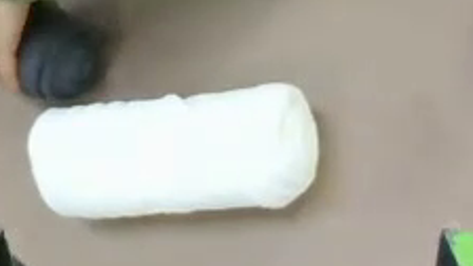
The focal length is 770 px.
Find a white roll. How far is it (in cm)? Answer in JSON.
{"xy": [172, 150], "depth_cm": 52.3}
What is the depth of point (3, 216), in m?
0.674
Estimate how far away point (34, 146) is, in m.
0.578
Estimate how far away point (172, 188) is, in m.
0.527
